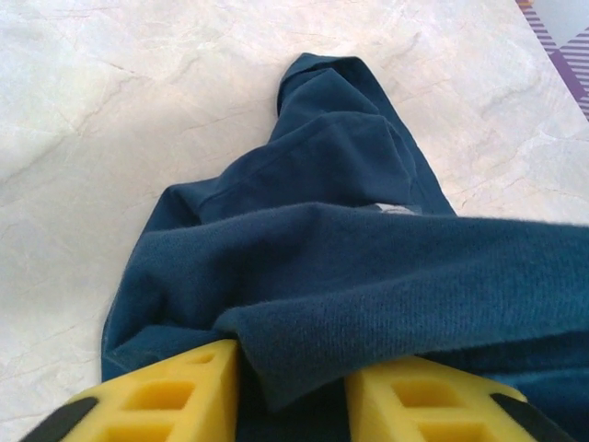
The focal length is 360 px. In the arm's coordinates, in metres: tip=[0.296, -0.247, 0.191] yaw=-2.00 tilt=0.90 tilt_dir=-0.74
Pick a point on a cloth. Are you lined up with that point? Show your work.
Cloth: at (269, 255)
Spot straight below the gripper: (292, 359)
Offset right in the image: about -0.006 m
Offset up in the image: about 0.028 m
Image right, in the arm's axes = (cos(yaw), sin(yaw)) = (cos(-2.00), sin(-2.00)) = (-0.416, -0.909)
Image up, in the arm's axes = (-sin(yaw), cos(yaw)) = (0.909, -0.416)
Move = offset right * image right + offset up * image up = -0.006 * (-0.416, -0.909) + 0.028 * (0.909, -0.416) = (0.028, -0.006) m
Target = tip + move = (0.296, -0.247) + (0.028, -0.006) = (0.324, -0.253) m
Distance to move = sqrt(0.028^2 + (-0.006)^2) = 0.029 m
Lined up (within 0.02 m)? 0.029 >= 0.02, so no
